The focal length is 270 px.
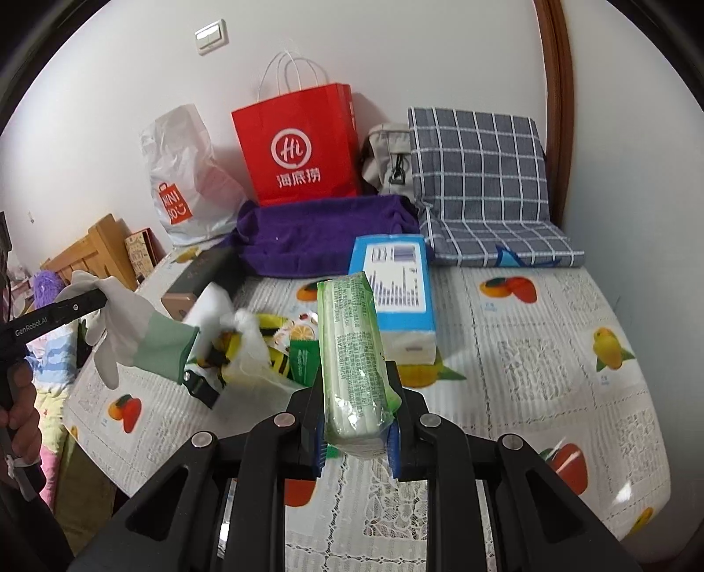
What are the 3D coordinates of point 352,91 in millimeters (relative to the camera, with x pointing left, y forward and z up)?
(13, 475, 465)

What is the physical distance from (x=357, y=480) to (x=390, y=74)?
694 mm

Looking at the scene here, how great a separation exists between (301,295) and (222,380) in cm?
15.8

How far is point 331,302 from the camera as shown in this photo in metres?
0.12

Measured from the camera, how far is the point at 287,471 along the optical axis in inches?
2.60

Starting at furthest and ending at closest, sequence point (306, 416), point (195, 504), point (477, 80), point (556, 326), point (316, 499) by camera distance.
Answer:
point (477, 80)
point (556, 326)
point (316, 499)
point (306, 416)
point (195, 504)

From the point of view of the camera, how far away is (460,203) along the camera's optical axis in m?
0.43

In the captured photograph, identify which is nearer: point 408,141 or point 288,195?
point 408,141

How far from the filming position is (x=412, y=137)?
39.9 centimetres

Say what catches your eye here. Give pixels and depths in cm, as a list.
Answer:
- blue tissue pack [391,281]: 27.4 cm
- grey checked cushion [479,162]: 40.0 cm
- bed [551,353]: 24.0 cm

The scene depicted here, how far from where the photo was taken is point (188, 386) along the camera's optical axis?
266 millimetres

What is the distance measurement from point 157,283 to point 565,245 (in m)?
0.78

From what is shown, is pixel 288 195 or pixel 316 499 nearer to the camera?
pixel 316 499

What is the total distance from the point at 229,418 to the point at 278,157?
1.582ft

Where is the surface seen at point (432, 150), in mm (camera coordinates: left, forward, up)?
(-126, 395, 250)

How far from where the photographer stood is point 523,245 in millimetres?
348

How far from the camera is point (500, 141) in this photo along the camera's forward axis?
1.264ft

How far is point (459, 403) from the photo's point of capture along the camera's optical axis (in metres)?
0.22
